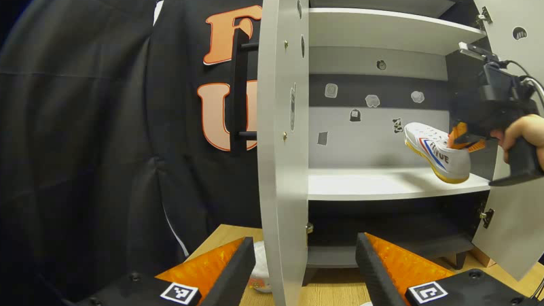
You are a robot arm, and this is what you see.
How much distance lies between point (225, 88) and point (384, 233), point to point?
[a] 78.4 cm
[b] 143.6 cm
Answer: a
camera distance: point (384, 233) less than point (176, 226)?
[a] Yes
[b] No
Answer: a
Say how far point (375, 188) is from point (219, 129).
[a] 62.1 cm
[b] 30.3 cm
Answer: a
What's the camera depth reading for point (197, 147)?
[a] 149.5 cm
[b] 86.6 cm
Answer: b
How far from point (243, 196) is point (197, 147)?
[a] 60.6 cm
[b] 125.5 cm
[c] 29.2 cm
Answer: c
For this image, is the camera closer to point (243, 196) or not, when compared with point (375, 188)?
[a] No
[b] Yes
Answer: a
Give me the range from the camera to point (225, 88).
[a] 158.0 cm
[b] 79.1 cm
Answer: b
Quick one: depth of point (219, 129)?
[a] 9.0 cm
[b] 83.2 cm
[c] 39.7 cm
[d] 18.9 cm
Answer: b
